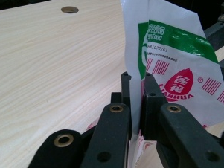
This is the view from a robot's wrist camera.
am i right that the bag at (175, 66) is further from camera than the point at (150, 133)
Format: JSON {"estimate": true}
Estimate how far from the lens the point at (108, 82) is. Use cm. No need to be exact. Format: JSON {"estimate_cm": 30}
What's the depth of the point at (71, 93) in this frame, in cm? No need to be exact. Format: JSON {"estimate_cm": 27}
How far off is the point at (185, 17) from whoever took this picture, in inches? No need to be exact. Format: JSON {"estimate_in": 4}
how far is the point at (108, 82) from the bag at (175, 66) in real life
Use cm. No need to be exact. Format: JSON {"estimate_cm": 19}
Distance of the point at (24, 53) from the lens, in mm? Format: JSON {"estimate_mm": 331}
